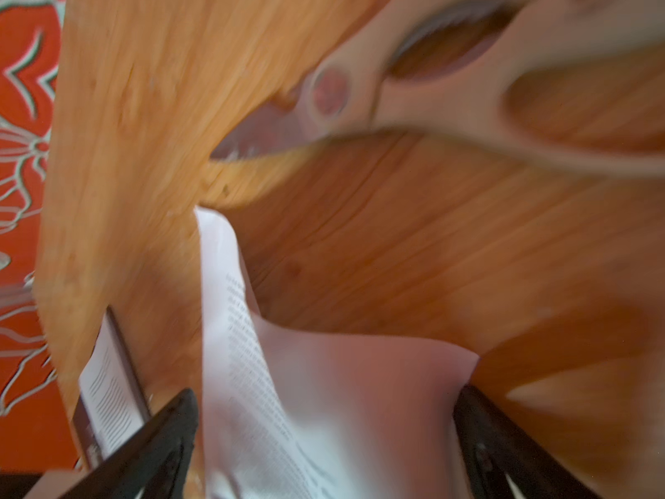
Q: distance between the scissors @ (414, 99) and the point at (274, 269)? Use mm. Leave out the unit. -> 98
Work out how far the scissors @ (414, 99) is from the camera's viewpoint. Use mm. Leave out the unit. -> 84
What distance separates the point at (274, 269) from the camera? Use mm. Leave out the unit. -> 147
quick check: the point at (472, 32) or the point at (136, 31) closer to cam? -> point at (472, 32)
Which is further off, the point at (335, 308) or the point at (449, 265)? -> point at (335, 308)
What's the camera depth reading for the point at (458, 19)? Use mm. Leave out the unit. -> 79
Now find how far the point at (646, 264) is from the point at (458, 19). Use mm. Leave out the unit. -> 77
